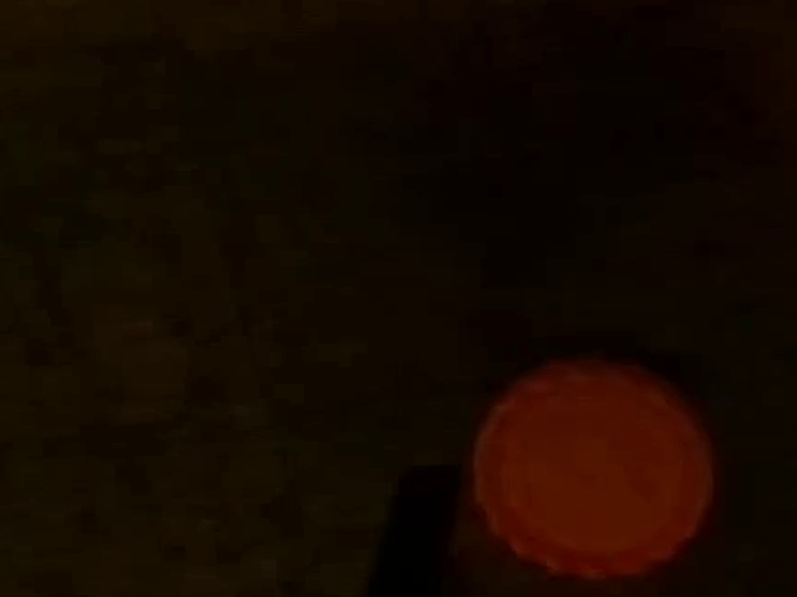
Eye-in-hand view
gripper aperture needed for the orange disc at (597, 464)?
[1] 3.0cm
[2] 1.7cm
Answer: 1
